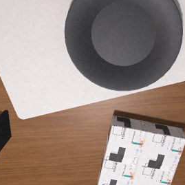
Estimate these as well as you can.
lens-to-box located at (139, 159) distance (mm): 436
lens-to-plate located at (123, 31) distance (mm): 384
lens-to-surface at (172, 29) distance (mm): 364
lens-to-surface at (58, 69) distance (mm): 423
